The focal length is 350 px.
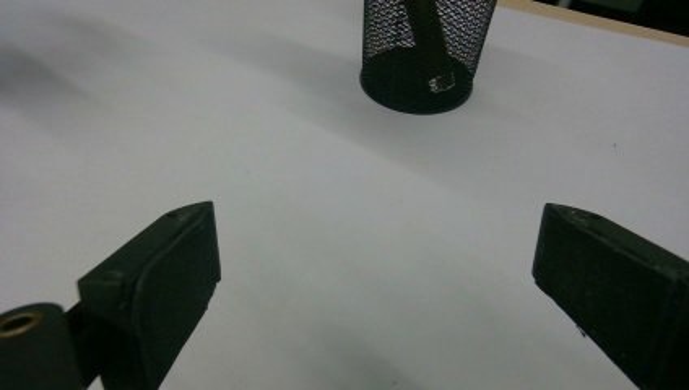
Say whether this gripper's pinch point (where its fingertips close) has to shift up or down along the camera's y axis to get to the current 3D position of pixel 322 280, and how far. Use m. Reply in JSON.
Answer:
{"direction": "down", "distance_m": 0.032}

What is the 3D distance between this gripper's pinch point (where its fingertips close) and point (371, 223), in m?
0.07

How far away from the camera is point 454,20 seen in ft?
0.64

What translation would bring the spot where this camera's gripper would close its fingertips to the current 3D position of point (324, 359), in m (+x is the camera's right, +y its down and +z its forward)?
(-0.017, 0.059, 0.026)

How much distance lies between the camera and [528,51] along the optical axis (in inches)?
11.67

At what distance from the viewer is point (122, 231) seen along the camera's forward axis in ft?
0.58

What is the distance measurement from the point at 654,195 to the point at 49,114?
380 mm

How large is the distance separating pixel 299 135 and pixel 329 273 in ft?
0.33

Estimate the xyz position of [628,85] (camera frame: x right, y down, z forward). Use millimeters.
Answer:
(214, -82, 263)

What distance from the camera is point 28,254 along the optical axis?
0.556 feet

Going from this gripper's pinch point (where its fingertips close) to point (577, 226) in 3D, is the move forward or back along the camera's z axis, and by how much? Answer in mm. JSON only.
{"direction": "back", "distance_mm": 34}

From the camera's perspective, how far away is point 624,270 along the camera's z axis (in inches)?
2.67

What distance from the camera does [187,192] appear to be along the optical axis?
0.20 meters

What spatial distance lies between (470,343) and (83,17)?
0.43 metres

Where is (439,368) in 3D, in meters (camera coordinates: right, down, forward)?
(0.037, 0.067, 0.136)

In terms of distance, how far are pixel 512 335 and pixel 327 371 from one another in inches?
3.03

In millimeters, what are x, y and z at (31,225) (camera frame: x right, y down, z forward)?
(-161, 16, 181)

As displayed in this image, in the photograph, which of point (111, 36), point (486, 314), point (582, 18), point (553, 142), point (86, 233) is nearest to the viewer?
point (486, 314)

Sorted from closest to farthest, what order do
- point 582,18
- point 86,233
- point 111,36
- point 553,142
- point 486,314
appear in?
point 486,314, point 86,233, point 553,142, point 111,36, point 582,18

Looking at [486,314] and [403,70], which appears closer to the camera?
[486,314]

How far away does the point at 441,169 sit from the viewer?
0.675 ft

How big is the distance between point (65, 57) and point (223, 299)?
274 millimetres

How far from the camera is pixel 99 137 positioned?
0.23m

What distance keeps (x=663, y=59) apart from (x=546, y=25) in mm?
96

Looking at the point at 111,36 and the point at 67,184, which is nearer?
the point at 67,184

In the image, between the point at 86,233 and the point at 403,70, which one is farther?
the point at 403,70

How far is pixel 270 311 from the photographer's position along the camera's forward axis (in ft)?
0.50
